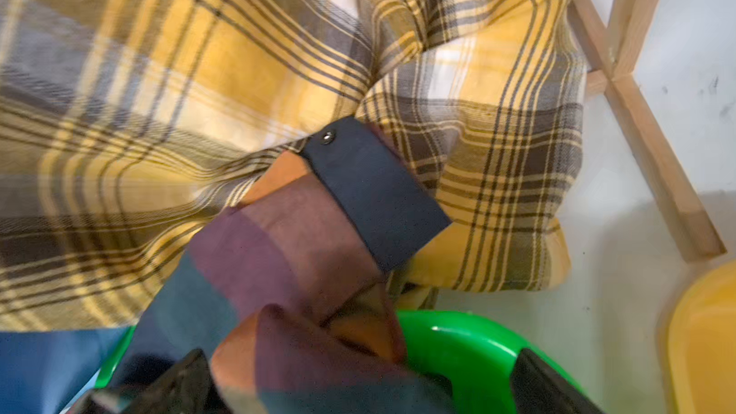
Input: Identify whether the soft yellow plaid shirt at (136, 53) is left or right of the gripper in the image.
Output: Left.
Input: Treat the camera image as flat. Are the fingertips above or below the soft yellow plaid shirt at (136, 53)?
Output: Below.
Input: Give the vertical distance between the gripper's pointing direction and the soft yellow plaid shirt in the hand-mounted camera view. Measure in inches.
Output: Up: 3.0 in.
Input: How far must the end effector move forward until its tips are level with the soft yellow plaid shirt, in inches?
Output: Roughly 4.0 in.
